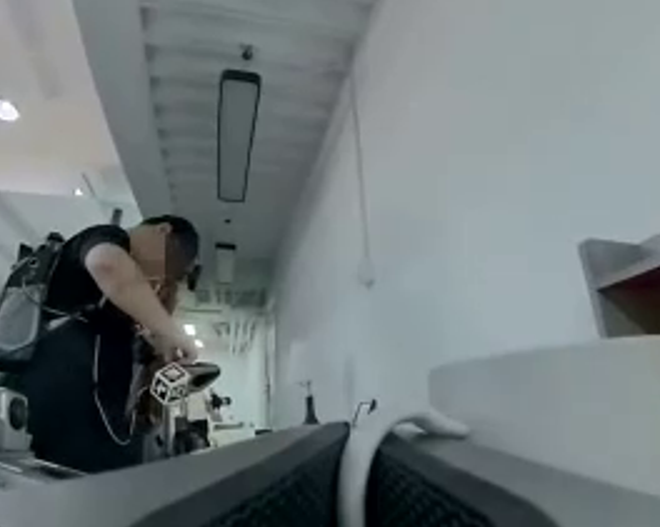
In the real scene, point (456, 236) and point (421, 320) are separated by 0.3 m, point to point.
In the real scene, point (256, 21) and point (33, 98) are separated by 2.2 m, point to point.
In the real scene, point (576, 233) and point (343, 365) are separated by 1.4 m, point to point.
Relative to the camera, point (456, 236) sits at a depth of 0.9 m.
